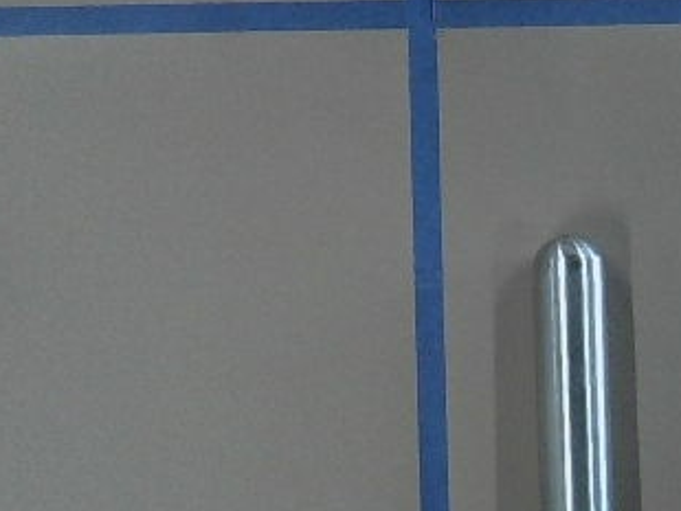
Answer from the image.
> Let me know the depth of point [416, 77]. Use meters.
Its depth is about 0.351 meters.
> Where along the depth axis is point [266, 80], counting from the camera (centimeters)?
It's roughly 35.4 centimeters from the lens.
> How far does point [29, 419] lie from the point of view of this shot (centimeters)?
The depth is 35.2 centimeters.
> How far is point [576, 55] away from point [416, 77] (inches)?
Around 2.2 inches.
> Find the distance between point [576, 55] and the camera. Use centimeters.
It's 34.8 centimeters away.
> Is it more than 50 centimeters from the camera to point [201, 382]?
no
